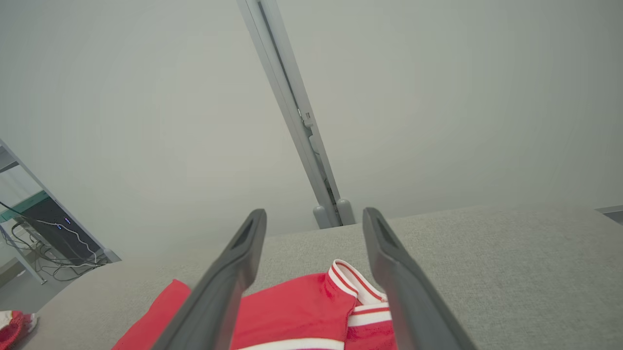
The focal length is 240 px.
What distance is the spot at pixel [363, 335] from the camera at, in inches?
I'd say 8.1 in.
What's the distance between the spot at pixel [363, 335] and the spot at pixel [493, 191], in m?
Approximately 0.584 m.
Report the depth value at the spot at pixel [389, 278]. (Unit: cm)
I'd estimate 7.9 cm.
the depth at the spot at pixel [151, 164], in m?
0.708 m.
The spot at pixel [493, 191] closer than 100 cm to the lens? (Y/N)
Y
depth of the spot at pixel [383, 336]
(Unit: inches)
Depth: 8.0 in.
